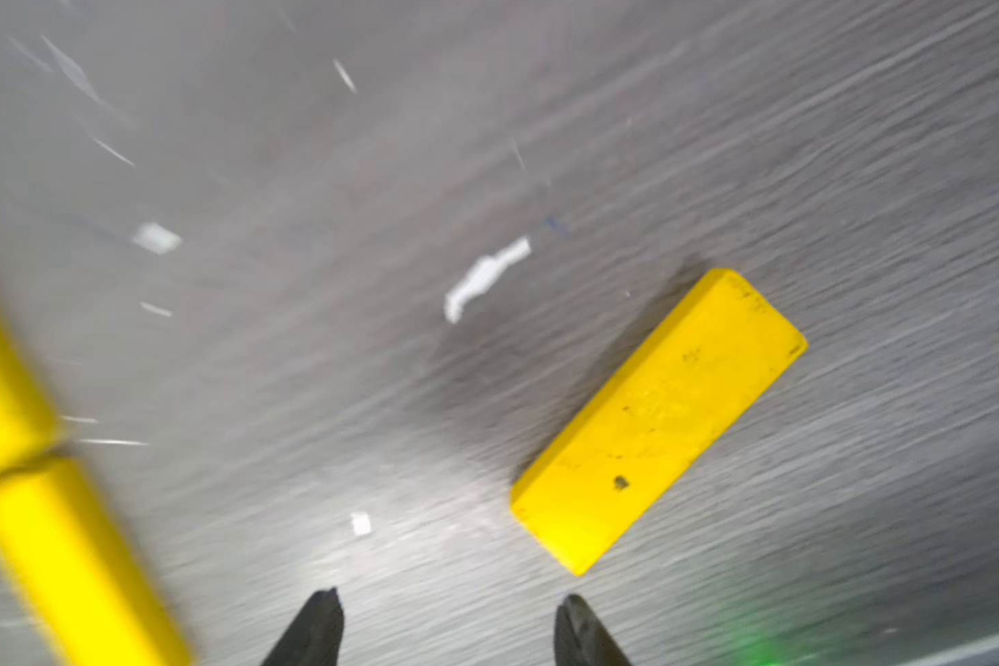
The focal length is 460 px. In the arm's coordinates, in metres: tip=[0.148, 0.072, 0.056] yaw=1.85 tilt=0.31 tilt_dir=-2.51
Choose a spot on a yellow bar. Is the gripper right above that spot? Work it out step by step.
Yellow bar: pixel (723, 345)
Where the gripper would land: (487, 488)
Error right in the picture ≈ 0.061 m
Error up in the picture ≈ 0.048 m
Picture right, in the arm's axes = (cos(yaw), sin(yaw)) = (cos(1.85), sin(1.85)) = (-0.276, 0.961)
Picture up, in the arm's axes = (-sin(yaw), cos(yaw)) = (-0.961, -0.276)
Move = error right × picture right + error up × picture up = 0.061 × (-0.276, 0.961) + 0.048 × (-0.961, -0.276) = (-0.063, 0.045) m
New position = tip + move = (0.148, 0.072) + (-0.063, 0.045) = (0.085, 0.117) m
Distance to move = √((-0.063)² + 0.045²) = 0.077 m
Lined up (within 0.02 m)? 0.077 ≥ 0.02, so no
